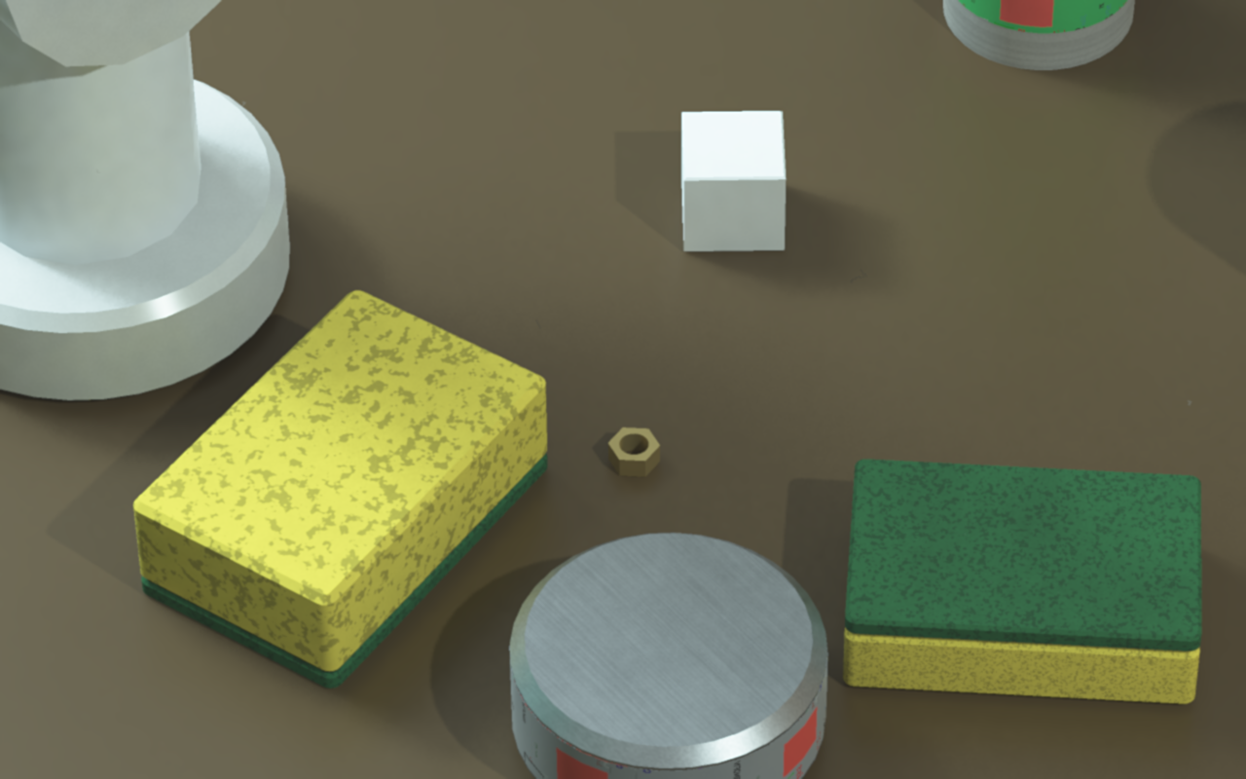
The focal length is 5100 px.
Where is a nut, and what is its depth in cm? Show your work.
Pixel: (630, 443)
Endpoints: (608, 452), (659, 452)
Apparent size = 659 - 608 = 51 px
True size ≈ 1.4 cm
Depth = focal length × true size / apparent size = 5100 × 1.4 / 51 = 140.0 cm
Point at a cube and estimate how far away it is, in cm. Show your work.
Pixel: (733, 181)
Endpoints: (733, 112), (733, 250)
Apparent size = 250 - 112 = 138 px
True size ≈ 4.1 cm
Depth = focal length × true size / apparent size = 5100 × 4.1 / 138 = 151.5 cm
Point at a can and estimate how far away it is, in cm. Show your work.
Pixel: (668, 665)
Endpoints: (510, 655), (826, 655)
Apparent size = 826 - 510 = 316 px
True size ≈ 8.4 cm
Depth = focal length × true size / apparent size = 5100 × 8.4 / 316 = 135.6 cm
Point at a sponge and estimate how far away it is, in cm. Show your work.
Pixel: (342, 487)
Endpoints: (206, 625), (475, 344)
Apparent size = √((475 - 206)² + (625 - 344)²) = 389 px
True size ≈ 11.1 cm
Depth = focal length × true size / apparent size = 5100 × 11.1 / 389 = 145.5 cm
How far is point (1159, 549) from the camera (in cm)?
139.2
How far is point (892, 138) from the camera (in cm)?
155.3
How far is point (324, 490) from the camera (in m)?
1.398
